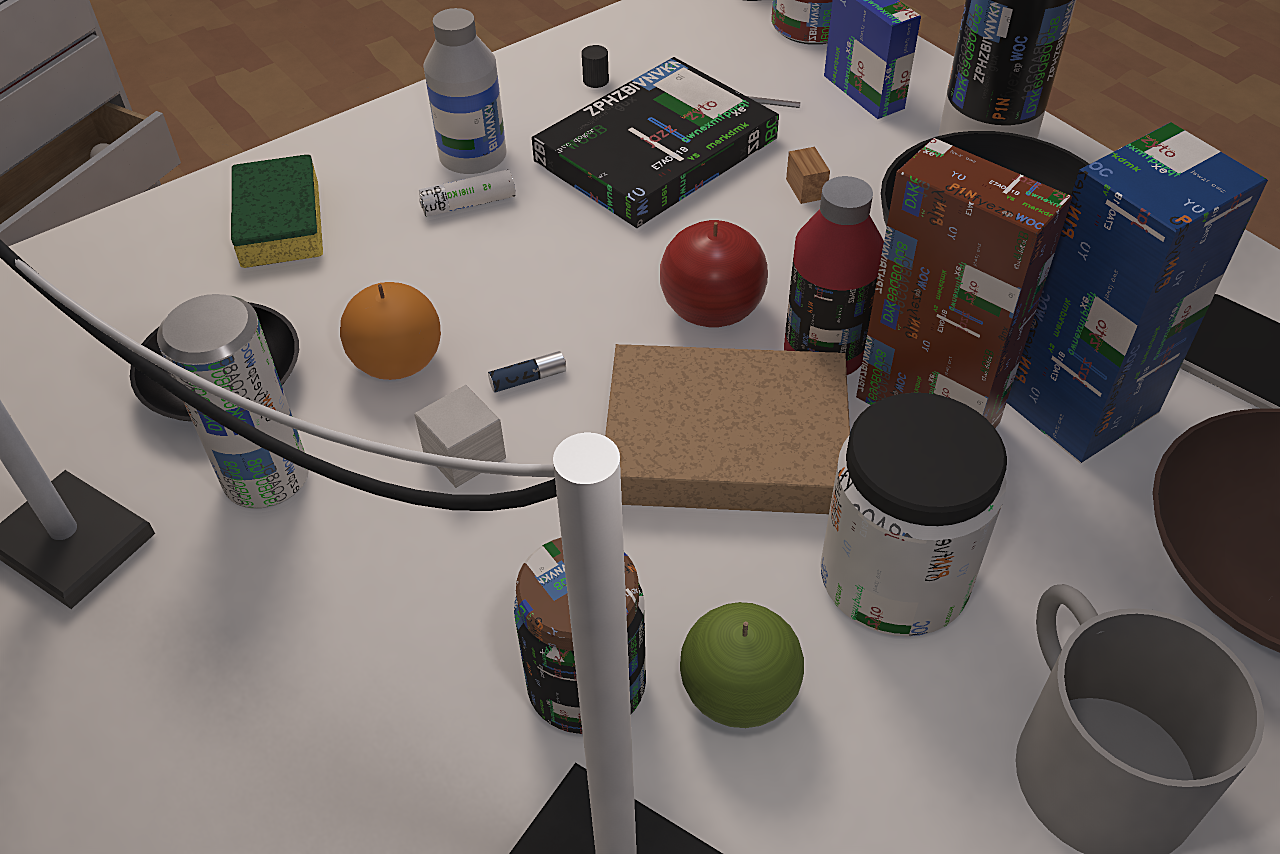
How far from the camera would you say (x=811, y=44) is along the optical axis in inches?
41.71

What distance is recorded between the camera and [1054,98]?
222.9 cm

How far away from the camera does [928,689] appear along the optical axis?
646 mm

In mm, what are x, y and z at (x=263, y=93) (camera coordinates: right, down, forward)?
(-711, -630, 2276)

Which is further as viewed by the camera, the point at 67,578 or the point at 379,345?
the point at 379,345

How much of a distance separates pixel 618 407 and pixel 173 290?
0.35 m

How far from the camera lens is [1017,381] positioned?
760mm

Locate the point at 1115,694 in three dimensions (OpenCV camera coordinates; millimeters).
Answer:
(249, 140, 630)

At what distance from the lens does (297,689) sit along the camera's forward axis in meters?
0.65

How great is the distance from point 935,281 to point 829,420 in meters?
0.11

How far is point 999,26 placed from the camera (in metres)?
0.85

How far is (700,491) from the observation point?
0.71 metres

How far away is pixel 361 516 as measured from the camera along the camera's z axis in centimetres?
72.7

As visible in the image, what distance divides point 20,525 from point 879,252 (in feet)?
1.76

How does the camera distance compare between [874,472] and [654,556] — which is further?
[654,556]

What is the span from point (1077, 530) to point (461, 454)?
0.37 m
